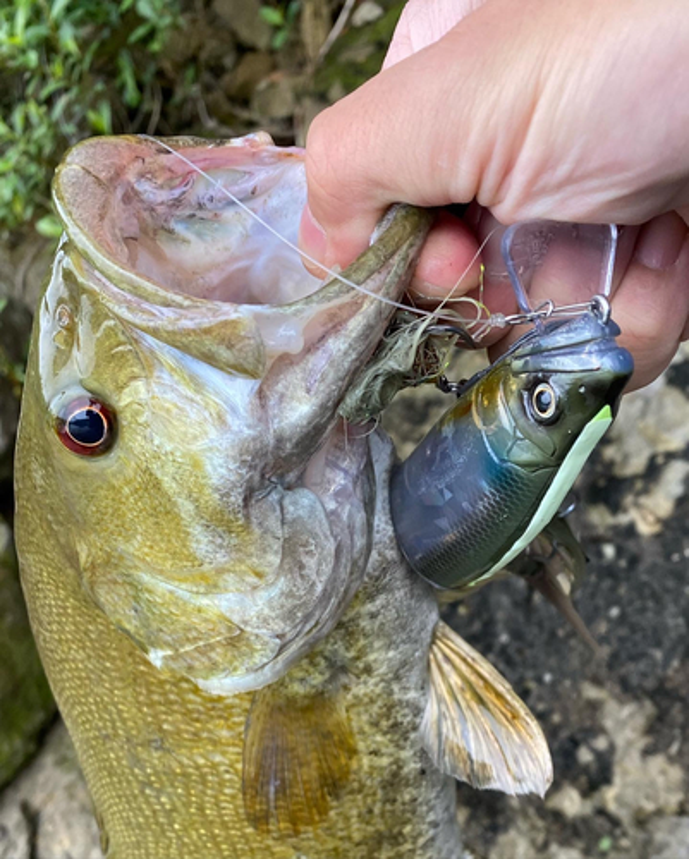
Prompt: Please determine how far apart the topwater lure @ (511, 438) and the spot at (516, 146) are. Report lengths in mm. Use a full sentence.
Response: The distance from the topwater lure @ (511, 438) to the spot at (516, 146) is 57 millimeters.

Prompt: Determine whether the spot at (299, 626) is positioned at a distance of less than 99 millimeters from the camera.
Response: No.

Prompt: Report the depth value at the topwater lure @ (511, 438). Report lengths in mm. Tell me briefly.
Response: The topwater lure @ (511, 438) is at a depth of 203 millimeters.

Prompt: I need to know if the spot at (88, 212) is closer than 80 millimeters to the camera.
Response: No.

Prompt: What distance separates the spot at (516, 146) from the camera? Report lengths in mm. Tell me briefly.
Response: The depth of the spot at (516, 146) is 183 millimeters.

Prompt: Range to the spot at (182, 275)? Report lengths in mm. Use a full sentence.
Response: By my estimate, the spot at (182, 275) is 219 millimeters from the camera.

